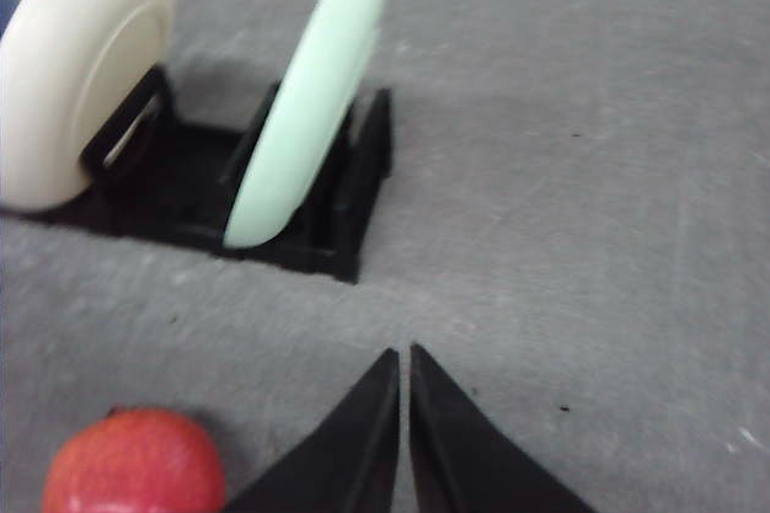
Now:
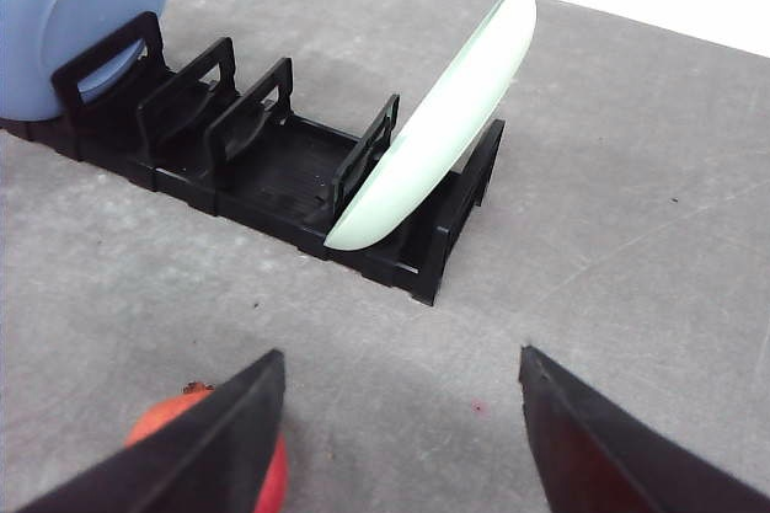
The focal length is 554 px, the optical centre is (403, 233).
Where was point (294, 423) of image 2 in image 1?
[229, 427]
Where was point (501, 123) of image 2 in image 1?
[385, 92]
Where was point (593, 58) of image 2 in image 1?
[481, 11]
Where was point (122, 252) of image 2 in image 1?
[25, 295]
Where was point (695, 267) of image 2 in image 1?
[602, 195]
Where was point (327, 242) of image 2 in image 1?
[225, 244]
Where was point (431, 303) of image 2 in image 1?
[354, 281]
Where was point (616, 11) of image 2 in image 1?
out of view
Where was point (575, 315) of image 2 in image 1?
[495, 264]
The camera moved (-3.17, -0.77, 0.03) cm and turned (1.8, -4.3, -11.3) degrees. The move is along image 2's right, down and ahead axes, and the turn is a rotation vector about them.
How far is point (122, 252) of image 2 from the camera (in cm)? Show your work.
Match in image 1: (25, 295)
Lens distortion: small
Corrected for the turn = (25, 295) rotated by (-1.8, 4.3, 11.3) degrees = (76, 241)
Disparity in x = 76 - 122 = -46 px
Pixels from centre = 76 - 403 = -327 px
Depth = (focal length · move right - pixels from centre · move ahead) / disparity = (554 · (-3.17) - (-327) · 0.03) / (-46) = (-1756.18 - (-9.81)) / (-46) = -1746.37 / (-46) = 38.0 cm
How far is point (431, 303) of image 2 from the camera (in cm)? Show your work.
Match in image 1: (354, 281)
Lens distortion: small
Corrected for the turn = (354, 281) rotated by (-1.8, 4.3, 11.3) degrees = (385, 292)
Disparity in x = 385 - 431 = -46 px
Pixels from centre = 385 - 403 = -18 px
Depth = (focal length · move right - pixels from centre · move ahead) / disparity = (554 · (-3.17) - (-18) · 0.03) / (-46) = (-1756.18 - (-0.54)) / (-46) = -1755.64 / (-46) = 38.2 cm
